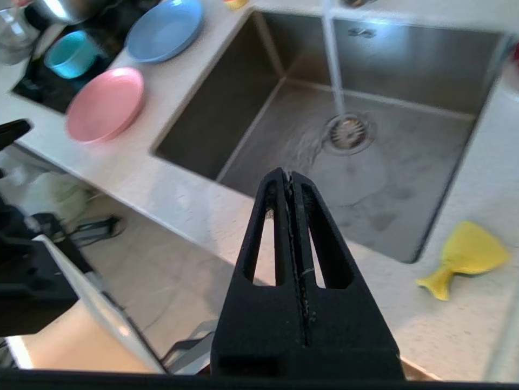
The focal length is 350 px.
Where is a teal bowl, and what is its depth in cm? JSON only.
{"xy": [71, 54], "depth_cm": 92.8}
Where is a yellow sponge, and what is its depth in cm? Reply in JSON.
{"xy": [475, 253], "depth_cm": 39.8}
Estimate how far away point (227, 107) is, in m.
0.815
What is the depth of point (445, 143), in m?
0.715
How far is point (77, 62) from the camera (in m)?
0.882
